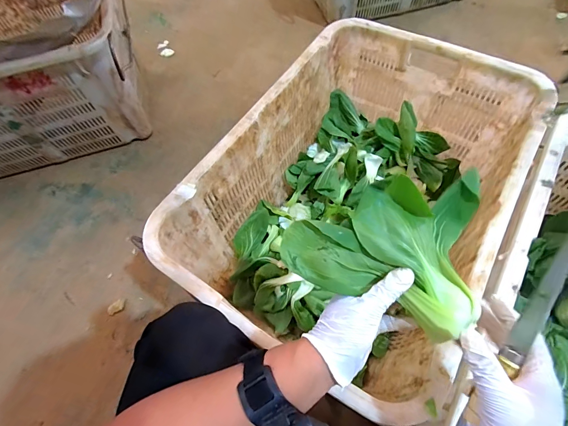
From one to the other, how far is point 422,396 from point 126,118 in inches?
37.64

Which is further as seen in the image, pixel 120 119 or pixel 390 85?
pixel 120 119

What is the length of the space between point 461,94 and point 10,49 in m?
0.999

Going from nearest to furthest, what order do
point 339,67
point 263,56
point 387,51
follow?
point 387,51 < point 339,67 < point 263,56

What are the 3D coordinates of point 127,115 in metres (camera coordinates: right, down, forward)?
(-0.444, -0.278, 0.919)

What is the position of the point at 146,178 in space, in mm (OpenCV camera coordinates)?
(-425, -107, 998)

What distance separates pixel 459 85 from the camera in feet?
2.258

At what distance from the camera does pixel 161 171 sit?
1009mm

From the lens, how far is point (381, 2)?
1.194 meters

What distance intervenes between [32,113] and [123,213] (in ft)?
1.099

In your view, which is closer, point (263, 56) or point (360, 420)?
point (360, 420)

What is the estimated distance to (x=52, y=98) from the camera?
2.676 feet

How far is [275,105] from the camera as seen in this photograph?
2.063 ft

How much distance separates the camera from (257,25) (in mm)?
1269

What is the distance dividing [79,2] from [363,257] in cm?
77.0

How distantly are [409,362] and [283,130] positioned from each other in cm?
50.5

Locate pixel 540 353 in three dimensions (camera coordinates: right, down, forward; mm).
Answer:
(214, 117, 270)

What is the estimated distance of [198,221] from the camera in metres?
0.578

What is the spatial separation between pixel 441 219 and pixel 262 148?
16.12 inches

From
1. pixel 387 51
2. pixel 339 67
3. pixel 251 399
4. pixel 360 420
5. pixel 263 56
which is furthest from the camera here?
pixel 263 56

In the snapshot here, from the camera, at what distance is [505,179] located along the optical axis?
20.11 inches

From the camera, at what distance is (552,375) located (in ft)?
0.850

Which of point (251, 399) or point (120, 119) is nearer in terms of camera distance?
point (251, 399)
